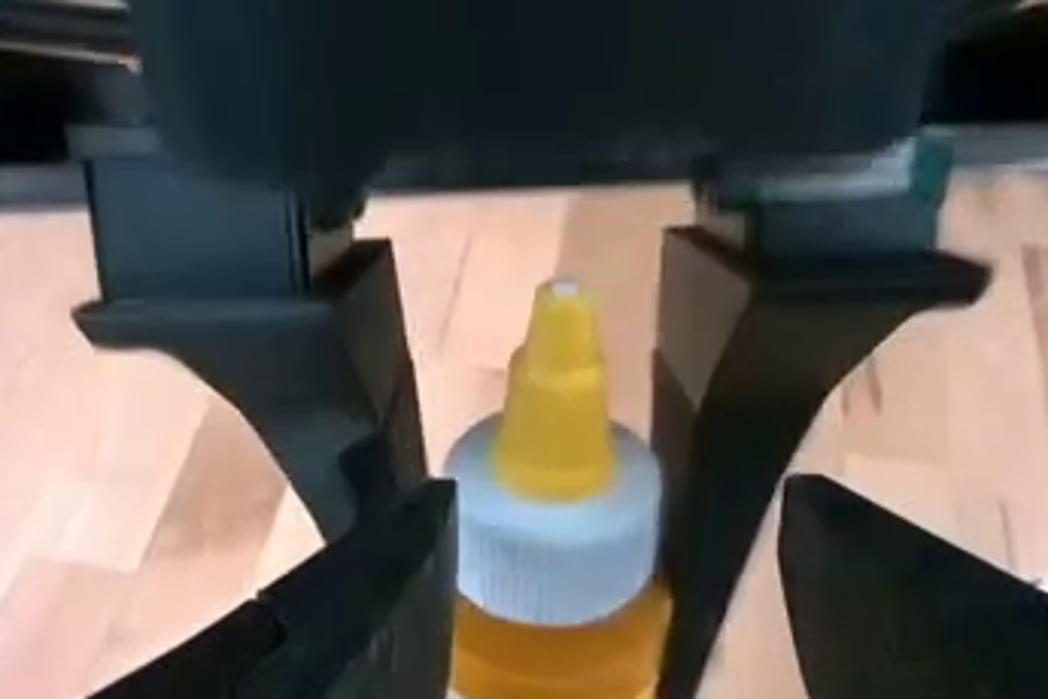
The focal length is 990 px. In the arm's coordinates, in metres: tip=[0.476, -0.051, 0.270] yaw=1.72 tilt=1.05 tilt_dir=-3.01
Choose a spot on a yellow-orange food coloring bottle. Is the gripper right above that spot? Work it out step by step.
Yellow-orange food coloring bottle: pixel (539, 664)
Spot straight below the gripper: (631, 525)
Gap right in the image ≈ -0.010 m
Gap up in the image ≈ -0.006 m
Image right, in the arm's axes = (cos(yaw), sin(yaw)) = (cos(1.72), sin(1.72)) = (-0.149, 0.989)
Image up, in the arm's axes = (-sin(yaw), cos(yaw)) = (-0.989, -0.149)
Move = gap right × image right + gap up × image up = -0.010 × (-0.149, 0.989) + (-0.006) × (-0.989, -0.149) = (0.007, -0.009) m
Goal = tip + move = (0.476, -0.051) + (0.007, -0.009) = (0.483, -0.060) m
Length of the move = √(0.007² + (-0.009)²) = 0.011 m
Lined up (within 0.02 m)? 0.011 < 0.02, so yes
